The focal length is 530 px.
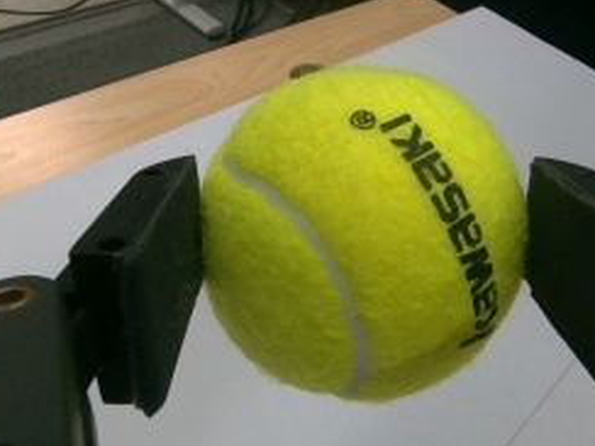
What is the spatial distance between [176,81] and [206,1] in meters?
1.666

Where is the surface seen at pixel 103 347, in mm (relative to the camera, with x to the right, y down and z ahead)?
(-26, 17, 74)

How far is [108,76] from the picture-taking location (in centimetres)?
159.8

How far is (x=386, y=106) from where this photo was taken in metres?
0.086

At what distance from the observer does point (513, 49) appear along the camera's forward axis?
1.808 ft

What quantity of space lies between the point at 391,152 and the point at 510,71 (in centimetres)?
50.0

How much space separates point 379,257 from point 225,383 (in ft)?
0.687

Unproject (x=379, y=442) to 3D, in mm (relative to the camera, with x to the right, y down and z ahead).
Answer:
(40, 108, 253)

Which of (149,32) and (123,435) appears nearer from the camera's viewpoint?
(123,435)

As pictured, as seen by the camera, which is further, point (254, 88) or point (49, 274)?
point (254, 88)

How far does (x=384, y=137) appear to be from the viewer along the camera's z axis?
8.2 cm

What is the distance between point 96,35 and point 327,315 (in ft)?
6.202

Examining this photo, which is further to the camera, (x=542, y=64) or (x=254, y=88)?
(x=542, y=64)

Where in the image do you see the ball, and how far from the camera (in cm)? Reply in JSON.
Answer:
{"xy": [362, 235], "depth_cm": 7.8}

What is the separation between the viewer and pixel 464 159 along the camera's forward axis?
0.085m

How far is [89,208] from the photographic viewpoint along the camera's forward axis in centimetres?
33.8

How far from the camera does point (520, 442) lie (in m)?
0.261

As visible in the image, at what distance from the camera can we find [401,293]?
0.079 m
